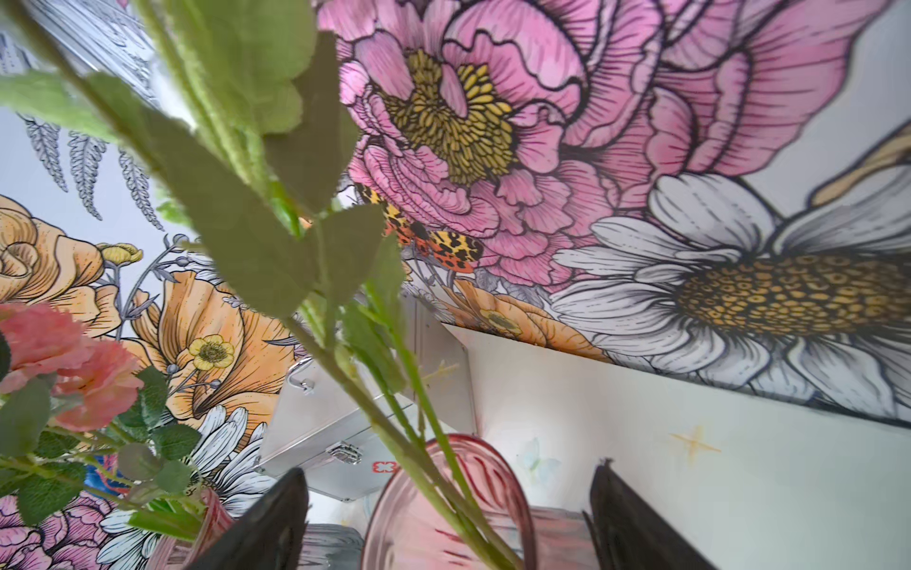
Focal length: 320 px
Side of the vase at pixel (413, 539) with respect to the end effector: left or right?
left
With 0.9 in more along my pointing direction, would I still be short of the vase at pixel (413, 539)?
Yep.
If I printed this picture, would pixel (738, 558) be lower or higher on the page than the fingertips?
Lower.
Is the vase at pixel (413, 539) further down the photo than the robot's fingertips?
Yep.
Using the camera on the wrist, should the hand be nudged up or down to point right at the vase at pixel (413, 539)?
down
